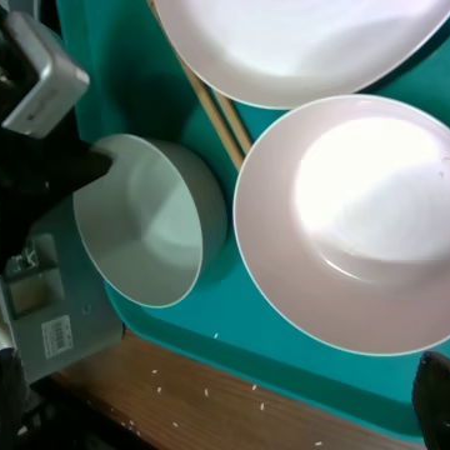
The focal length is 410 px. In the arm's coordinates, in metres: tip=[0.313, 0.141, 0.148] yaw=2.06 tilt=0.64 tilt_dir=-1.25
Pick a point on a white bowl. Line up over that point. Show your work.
White bowl: at (150, 210)
Where the gripper would land: (392, 217)
Error right in the image ≈ -0.182 m
Error up in the image ≈ -0.031 m
Image right, in the arm's axes = (cos(yaw), sin(yaw)) = (cos(2.06), sin(2.06)) = (-0.470, 0.883)
Image up, in the arm's axes = (-sin(yaw), cos(yaw)) = (-0.883, -0.470)
Move = error right × image right + error up × image up = -0.182 × (-0.470, 0.883) + (-0.031) × (-0.883, -0.470) = (0.113, -0.146) m
Goal = tip + move = (0.313, 0.141) + (0.113, -0.146) = (0.426, -0.005) m
Length of the move = √(0.113² + (-0.146)²) = 0.185 m
Lined up before the move (within 0.02 m)? 0.185 ≥ 0.02, so no
